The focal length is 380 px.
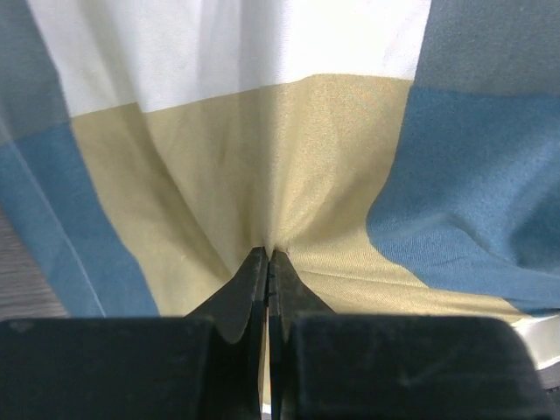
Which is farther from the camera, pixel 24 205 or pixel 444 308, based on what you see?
pixel 444 308

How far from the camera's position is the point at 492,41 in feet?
0.649

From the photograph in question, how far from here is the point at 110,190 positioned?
179mm

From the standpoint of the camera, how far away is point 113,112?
0.548 feet

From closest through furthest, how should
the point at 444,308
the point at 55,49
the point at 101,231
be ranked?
the point at 55,49 → the point at 101,231 → the point at 444,308

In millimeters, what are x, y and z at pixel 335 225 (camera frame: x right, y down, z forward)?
(29, 8, 200)

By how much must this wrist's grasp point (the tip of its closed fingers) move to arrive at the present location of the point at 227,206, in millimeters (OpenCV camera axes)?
(-20, -21, 34)

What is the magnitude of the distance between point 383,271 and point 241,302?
0.485 feet

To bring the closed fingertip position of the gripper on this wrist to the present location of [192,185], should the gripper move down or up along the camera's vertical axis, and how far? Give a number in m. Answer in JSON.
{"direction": "up", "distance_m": 0.031}

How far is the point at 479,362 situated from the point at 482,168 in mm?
207

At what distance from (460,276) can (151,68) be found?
0.210 metres

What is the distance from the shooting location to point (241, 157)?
0.579 feet

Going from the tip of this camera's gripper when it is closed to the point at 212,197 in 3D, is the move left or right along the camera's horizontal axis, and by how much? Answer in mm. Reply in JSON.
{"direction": "left", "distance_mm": 27}

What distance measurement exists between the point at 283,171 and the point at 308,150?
1.8cm

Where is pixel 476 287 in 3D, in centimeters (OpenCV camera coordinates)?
(12.8, 5.0, 24.7)

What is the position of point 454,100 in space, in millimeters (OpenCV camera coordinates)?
(94, -59, 205)

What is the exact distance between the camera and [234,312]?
0.271 ft

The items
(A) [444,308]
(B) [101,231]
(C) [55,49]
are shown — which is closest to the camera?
(C) [55,49]

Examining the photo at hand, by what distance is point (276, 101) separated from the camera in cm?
16.7

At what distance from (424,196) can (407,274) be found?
0.048m

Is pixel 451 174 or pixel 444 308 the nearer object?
pixel 451 174

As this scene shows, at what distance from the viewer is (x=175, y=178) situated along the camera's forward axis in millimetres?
180

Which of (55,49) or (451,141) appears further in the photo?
(451,141)

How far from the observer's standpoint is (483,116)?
209mm

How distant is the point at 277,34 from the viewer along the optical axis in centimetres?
16.0

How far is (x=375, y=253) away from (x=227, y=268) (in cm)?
8.2

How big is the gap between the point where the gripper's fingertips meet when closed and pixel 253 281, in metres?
0.045
